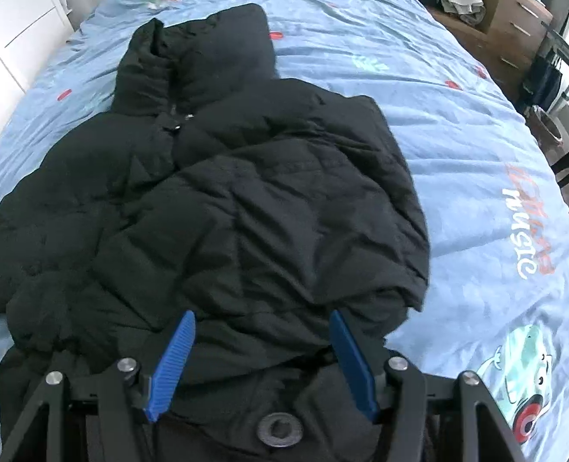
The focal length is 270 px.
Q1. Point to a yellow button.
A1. I can't answer that: there isn't a yellow button in the photo.

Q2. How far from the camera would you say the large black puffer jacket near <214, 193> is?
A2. 187 mm

